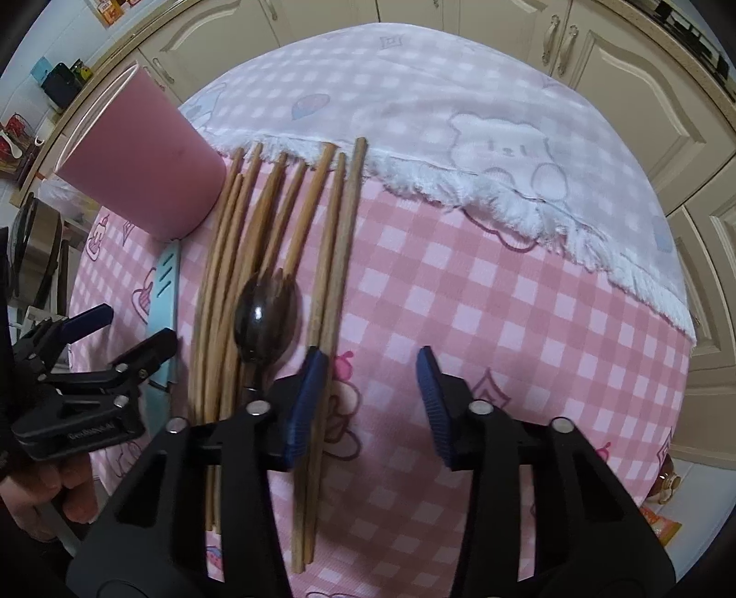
From the viewpoint of this photo, the surface at (306, 119) is 18 cm away.
From the viewpoint of this photo, the surface at (350, 468) is 12 cm away.
From the viewpoint of this photo, the surface at (471, 427) is 7 cm away.
